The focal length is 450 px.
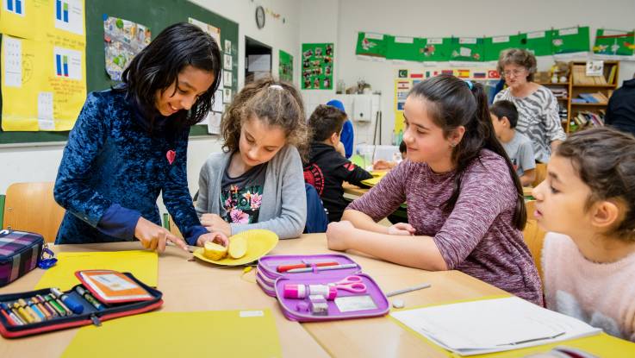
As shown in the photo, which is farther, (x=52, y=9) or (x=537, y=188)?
(x=52, y=9)

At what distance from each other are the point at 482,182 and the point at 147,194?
1001mm

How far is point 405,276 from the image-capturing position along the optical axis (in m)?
1.08

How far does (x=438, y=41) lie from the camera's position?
6969 millimetres

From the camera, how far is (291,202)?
152cm

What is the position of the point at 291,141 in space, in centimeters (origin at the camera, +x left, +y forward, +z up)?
(9, 158, 13)

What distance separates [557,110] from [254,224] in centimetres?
307

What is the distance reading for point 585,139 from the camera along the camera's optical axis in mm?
1004

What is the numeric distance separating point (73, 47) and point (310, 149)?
1.48m

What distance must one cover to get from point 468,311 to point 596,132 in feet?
1.69

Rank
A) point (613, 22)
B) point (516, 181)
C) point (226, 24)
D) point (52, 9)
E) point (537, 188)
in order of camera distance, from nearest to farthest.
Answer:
point (537, 188), point (516, 181), point (52, 9), point (226, 24), point (613, 22)

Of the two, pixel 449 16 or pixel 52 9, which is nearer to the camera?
pixel 52 9

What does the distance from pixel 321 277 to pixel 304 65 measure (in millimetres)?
6211

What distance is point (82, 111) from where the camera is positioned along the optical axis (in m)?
1.21

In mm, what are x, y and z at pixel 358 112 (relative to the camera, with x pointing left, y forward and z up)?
(-642, 6914, 1030)

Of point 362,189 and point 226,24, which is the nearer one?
point 362,189

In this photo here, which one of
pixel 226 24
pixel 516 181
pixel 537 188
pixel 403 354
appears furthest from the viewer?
pixel 226 24

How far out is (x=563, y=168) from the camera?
1.01 meters

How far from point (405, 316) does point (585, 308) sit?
1.68 feet

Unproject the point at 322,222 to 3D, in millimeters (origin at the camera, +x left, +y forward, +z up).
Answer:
(-20, 1763, -174)

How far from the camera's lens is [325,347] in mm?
727

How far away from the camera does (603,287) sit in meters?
1.00

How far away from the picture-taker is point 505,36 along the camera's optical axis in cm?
676
